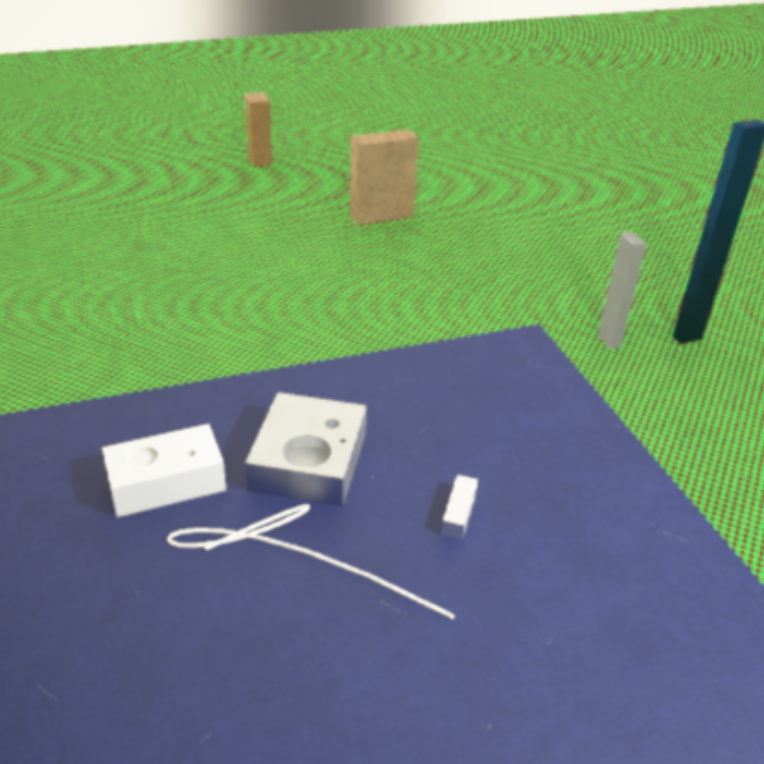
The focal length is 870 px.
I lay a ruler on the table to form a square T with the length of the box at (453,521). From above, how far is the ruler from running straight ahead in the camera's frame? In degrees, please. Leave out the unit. 74
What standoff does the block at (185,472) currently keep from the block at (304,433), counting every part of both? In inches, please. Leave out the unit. 0.9
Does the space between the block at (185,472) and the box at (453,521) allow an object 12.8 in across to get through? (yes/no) No.
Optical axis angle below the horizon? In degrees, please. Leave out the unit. 38
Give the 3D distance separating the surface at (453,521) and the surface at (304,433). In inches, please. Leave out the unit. 7.0
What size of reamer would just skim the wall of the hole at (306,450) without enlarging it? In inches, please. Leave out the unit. 1.9
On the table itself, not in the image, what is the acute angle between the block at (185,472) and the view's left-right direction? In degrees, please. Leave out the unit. 22
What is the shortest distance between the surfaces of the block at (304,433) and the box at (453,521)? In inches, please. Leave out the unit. 3.9
